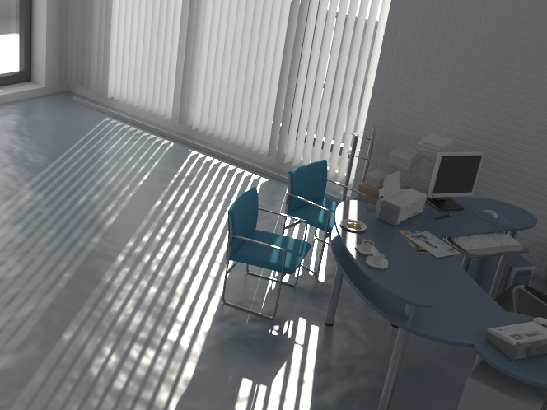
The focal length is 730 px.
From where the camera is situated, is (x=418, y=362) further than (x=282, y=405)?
Yes

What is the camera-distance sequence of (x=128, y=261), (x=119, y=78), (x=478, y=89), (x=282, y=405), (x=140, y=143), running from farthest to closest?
1. (x=119, y=78)
2. (x=140, y=143)
3. (x=478, y=89)
4. (x=128, y=261)
5. (x=282, y=405)

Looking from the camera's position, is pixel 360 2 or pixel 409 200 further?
pixel 360 2

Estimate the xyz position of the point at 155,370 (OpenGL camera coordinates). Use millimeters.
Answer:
(-705, -990, -4320)

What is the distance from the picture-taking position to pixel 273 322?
16.4 feet

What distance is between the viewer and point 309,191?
5.91m

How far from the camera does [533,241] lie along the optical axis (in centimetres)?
615

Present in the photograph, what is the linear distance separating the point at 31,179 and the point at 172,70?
2.15 meters

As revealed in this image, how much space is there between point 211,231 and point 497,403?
301 cm

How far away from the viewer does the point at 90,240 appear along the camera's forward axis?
5.64m

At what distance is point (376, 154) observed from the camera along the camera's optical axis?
6.42 metres

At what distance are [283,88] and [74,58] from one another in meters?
2.92

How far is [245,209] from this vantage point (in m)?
5.12

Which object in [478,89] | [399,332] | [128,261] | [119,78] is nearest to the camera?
[399,332]

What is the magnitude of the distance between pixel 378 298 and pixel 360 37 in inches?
132

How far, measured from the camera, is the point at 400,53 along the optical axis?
6330 millimetres

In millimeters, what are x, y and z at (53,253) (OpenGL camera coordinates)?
(-1648, -362, -5387)

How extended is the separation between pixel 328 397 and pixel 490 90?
9.80 ft

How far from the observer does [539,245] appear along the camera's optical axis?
6.13 metres

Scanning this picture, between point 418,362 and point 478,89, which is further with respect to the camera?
point 478,89

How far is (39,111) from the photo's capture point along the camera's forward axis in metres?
8.22

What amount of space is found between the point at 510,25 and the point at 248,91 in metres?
2.68

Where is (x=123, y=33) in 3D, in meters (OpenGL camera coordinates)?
(-1.71, 1.95, -8.20)
